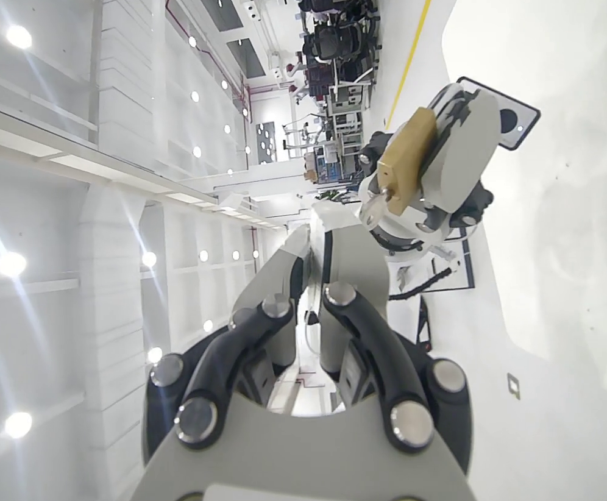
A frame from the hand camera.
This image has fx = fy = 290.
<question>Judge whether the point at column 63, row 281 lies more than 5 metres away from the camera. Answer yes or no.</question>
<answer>No.</answer>
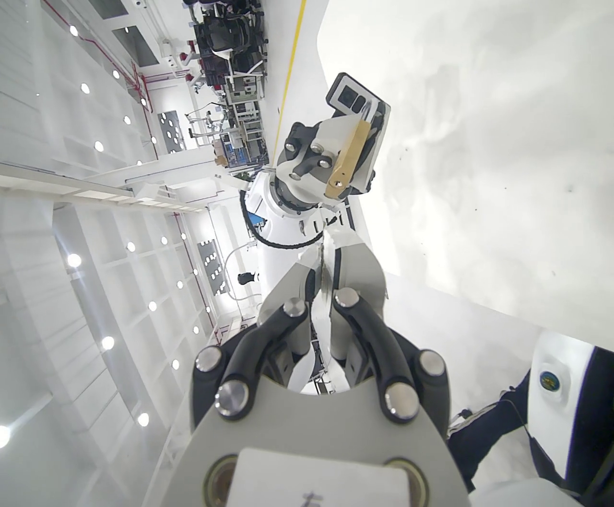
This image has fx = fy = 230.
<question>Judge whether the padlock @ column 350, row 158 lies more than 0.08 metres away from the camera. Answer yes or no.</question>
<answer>Yes.</answer>
